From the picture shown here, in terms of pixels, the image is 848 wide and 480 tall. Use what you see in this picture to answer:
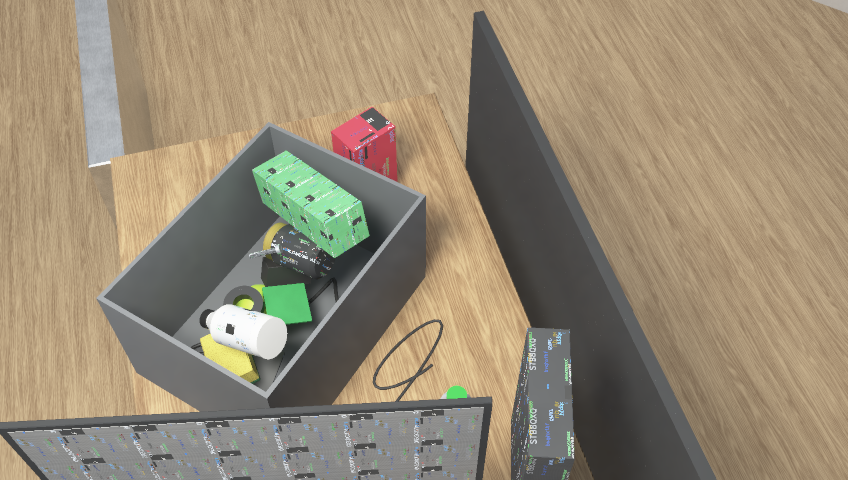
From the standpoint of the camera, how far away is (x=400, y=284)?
57.10 inches

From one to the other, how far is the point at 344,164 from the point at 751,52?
7.533 ft

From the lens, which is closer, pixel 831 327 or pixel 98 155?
pixel 98 155

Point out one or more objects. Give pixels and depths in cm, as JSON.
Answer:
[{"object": "tile", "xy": [287, 303], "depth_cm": 143.0}, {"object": "jar", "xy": [297, 251], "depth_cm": 137.2}]

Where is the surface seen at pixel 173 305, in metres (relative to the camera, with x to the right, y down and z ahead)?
(-0.401, 0.105, 1.438)

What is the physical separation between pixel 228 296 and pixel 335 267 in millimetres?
221

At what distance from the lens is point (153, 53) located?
3230 mm

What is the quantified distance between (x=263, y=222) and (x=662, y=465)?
77.7 centimetres

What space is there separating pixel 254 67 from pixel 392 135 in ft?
5.85

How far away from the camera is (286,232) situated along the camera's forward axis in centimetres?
139.3

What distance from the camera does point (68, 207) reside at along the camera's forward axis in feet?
9.22

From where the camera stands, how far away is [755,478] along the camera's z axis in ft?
7.49

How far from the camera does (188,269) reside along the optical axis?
4.697ft

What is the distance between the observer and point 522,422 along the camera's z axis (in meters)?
1.17

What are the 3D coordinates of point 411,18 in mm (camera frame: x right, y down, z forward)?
(-47, -824, 3343)

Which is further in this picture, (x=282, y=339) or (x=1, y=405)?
(x=1, y=405)

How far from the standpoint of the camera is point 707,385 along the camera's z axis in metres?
2.44

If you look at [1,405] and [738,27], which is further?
[738,27]
